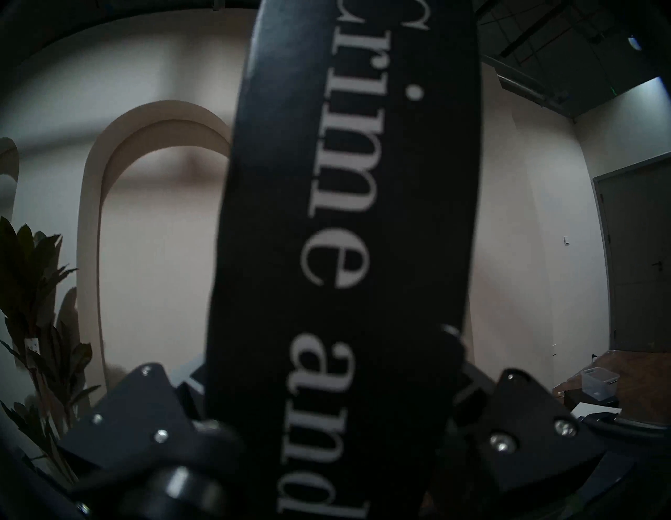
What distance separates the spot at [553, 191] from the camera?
88.2 inches

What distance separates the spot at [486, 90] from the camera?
72.8 inches

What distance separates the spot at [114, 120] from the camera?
42.2 inches

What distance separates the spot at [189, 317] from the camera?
49.8 inches

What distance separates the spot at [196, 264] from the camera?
51.3 inches

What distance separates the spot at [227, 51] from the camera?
50.3 inches

